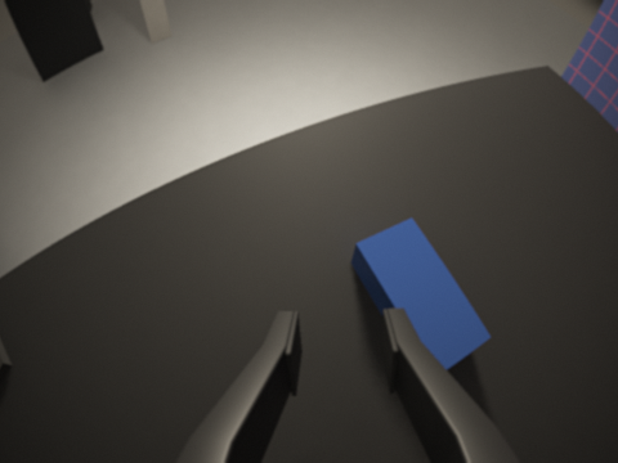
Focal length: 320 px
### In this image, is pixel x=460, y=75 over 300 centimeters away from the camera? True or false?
false

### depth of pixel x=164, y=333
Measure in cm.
16.4

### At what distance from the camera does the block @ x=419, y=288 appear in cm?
15.1

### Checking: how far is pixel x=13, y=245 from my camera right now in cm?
93.8

